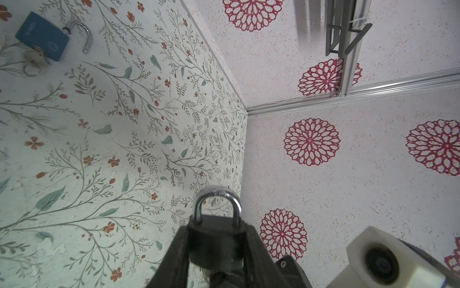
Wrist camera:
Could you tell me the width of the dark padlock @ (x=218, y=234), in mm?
I'd estimate 31 millimeters.

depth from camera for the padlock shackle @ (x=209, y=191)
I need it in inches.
3.2 inches, roughly.

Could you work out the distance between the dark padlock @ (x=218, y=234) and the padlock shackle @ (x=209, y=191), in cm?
Estimated: 2.0 centimeters.

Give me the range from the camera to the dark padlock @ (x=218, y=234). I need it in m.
It's about 0.080 meters away.

